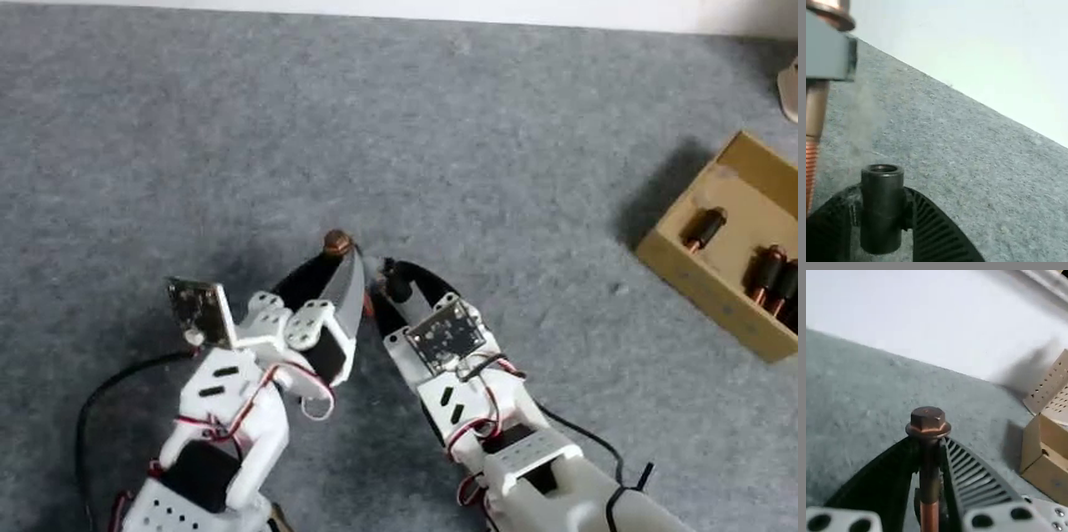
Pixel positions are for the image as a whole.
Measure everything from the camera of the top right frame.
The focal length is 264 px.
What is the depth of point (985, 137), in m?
0.346
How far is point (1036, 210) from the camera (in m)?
0.264
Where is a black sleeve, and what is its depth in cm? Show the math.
Position in the image: (882, 206)
Edges: (881, 254), (883, 164)
Size in the image = sqrt((883 - 881)**2 + (254 - 164)**2) = 90 px
True size ~ 3.9 cm
Distance = focal length * true size / size in the image = 264 * 3.9 / 90 = 11.4 cm
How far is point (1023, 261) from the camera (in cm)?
21.3
